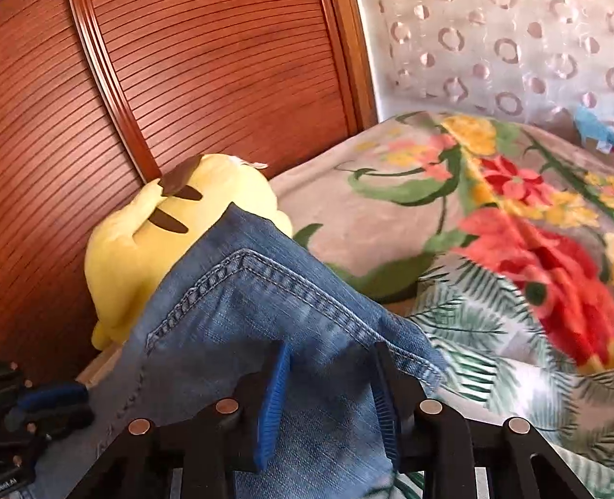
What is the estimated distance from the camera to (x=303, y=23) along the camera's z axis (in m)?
0.551

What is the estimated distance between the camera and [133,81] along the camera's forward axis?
14.05 inches

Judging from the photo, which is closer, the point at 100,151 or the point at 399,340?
the point at 399,340

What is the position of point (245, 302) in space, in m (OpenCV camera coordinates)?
(-0.026, 0.022, 0.125)

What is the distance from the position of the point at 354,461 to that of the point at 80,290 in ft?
1.587

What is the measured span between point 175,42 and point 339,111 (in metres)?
0.459

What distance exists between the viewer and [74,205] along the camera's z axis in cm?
35.5

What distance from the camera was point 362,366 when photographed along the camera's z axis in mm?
112

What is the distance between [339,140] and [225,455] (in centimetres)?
78.4

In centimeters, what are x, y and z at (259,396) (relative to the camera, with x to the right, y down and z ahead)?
(-1.4, 4.2, 8.0)

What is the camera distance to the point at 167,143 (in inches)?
17.33

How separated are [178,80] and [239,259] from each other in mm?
446

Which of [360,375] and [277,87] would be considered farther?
[277,87]

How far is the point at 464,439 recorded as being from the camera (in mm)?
54

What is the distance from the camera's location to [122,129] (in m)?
0.373

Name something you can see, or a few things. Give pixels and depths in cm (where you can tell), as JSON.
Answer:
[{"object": "flowered blanket", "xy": [524, 216]}, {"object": "jeans", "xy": [253, 333], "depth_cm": 12.1}, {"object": "leaf-print sheet", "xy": [548, 381]}]

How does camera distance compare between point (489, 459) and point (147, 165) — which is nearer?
point (489, 459)

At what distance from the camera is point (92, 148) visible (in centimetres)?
35.3
